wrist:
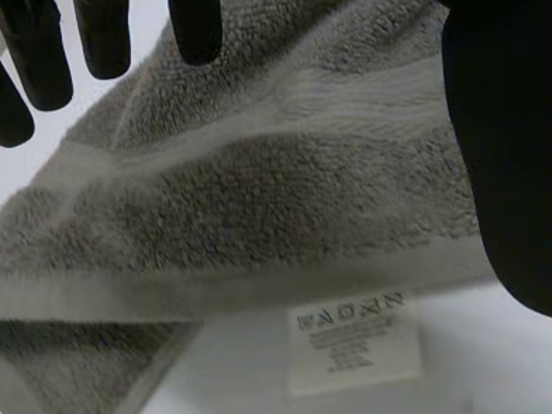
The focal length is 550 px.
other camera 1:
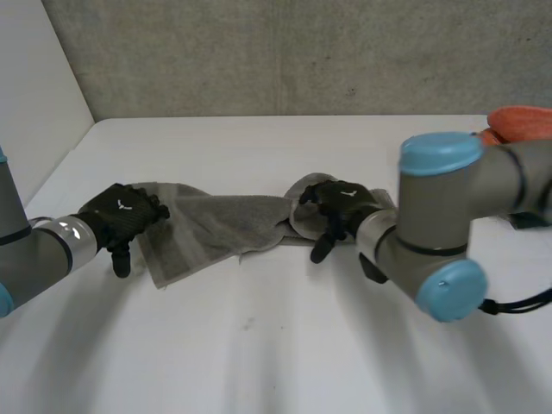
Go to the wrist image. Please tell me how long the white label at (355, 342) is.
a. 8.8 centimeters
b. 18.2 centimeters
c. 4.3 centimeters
c
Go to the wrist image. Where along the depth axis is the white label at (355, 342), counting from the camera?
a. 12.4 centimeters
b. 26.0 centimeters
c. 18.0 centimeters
c
